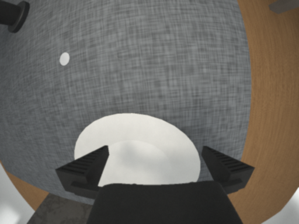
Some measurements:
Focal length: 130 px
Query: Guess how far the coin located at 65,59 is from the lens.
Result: Roughly 16.7 cm from the viewpoint.
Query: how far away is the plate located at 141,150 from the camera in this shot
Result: Around 20.1 cm.
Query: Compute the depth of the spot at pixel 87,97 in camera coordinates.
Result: About 18.5 cm.
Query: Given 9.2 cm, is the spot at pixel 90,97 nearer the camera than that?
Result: no
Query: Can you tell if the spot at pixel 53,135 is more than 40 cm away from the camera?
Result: no
